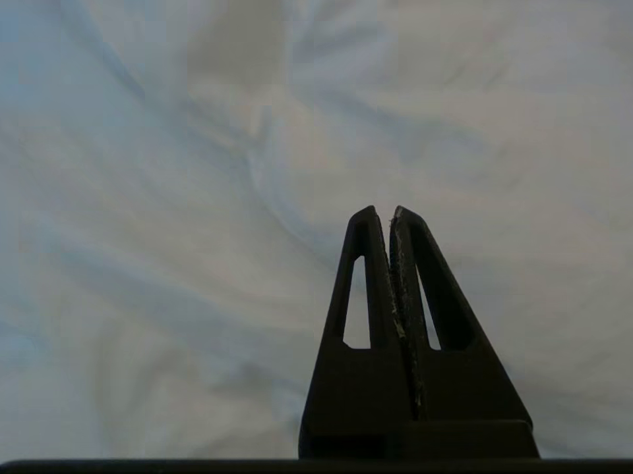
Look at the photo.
Let me know the depth of point (592, 297). Measure in centimeters.
17.6

What's the camera's distance to point (595, 436), in centimeters?
18.6

Please tell me the depth of point (622, 288) as seen from the camera. Measure in centimeters.
17.4

